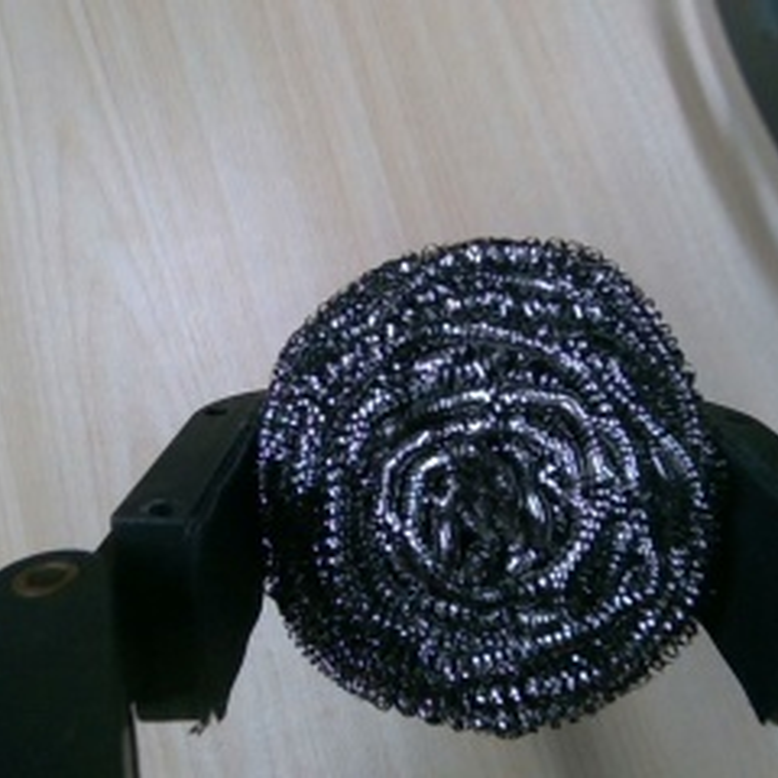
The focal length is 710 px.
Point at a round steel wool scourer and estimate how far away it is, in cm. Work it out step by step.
Position in the image: (491, 465)
Opposite edges: (491, 241), (491, 730)
Size in pixels = 730 - 241 = 489 px
Real size ≈ 4.7 cm
Depth = focal length · real size / size in pixels = 710 · 4.7 / 489 = 6.8 cm
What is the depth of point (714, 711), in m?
0.150
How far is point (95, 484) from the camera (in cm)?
17.5
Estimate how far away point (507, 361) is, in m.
0.066
